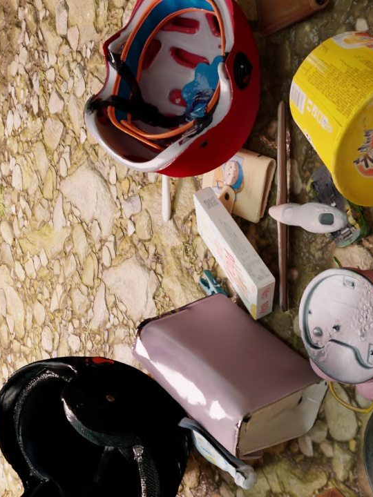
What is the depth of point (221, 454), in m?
0.748
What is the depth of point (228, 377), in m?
0.696
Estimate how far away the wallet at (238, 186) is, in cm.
79.9
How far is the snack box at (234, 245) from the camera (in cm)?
78.3
